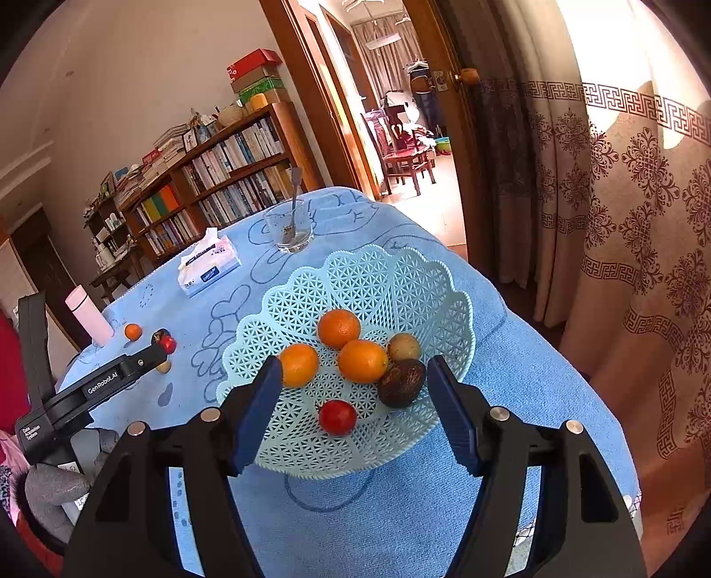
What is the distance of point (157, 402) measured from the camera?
0.28 m

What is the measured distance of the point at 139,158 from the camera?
4.303 ft

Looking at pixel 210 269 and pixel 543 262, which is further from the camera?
pixel 543 262

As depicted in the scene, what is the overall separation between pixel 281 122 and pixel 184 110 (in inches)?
27.82

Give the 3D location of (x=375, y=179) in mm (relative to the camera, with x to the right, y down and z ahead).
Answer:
(227, -1109, 2546)

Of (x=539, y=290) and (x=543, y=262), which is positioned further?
(x=539, y=290)

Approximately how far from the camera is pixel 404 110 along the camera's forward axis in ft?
8.04

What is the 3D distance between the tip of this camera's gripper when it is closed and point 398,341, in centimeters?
8.9

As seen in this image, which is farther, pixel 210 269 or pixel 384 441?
pixel 210 269

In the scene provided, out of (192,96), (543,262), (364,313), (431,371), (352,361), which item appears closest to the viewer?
(431,371)

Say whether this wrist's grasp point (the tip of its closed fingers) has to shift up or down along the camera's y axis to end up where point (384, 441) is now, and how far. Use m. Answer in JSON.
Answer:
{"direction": "down", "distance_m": 0.062}

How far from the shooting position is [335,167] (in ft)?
4.54

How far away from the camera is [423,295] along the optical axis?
0.23 m

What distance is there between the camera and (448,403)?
86 millimetres

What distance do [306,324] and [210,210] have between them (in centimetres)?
158.0

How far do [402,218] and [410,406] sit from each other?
0.27 meters

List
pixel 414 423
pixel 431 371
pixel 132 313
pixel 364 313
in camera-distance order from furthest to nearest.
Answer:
1. pixel 132 313
2. pixel 364 313
3. pixel 414 423
4. pixel 431 371

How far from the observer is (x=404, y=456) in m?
0.16

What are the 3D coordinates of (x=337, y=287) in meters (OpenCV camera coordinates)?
(-0.015, -0.004, 0.285)

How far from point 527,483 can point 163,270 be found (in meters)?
0.76

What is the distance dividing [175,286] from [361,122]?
247.8 centimetres

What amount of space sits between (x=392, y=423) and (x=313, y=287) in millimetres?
163

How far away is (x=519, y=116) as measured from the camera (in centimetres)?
64.6

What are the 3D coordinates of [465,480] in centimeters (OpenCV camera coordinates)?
(7.0, 11.7, 12.9)

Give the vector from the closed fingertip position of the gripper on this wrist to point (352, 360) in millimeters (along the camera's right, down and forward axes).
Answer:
(-1, 16, 76)

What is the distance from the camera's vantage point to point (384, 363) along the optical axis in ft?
0.66

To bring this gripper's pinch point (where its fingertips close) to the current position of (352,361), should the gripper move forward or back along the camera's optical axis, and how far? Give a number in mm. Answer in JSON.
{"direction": "forward", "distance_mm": 77}
